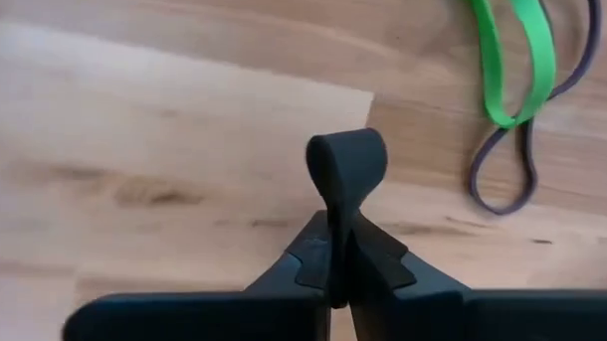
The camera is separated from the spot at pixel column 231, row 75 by 11 cm.
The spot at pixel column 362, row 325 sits 8 cm from the camera.
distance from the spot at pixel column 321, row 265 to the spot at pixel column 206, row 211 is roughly 8 cm
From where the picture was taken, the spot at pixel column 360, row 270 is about 8 cm away.
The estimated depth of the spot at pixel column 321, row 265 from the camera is 7 cm.
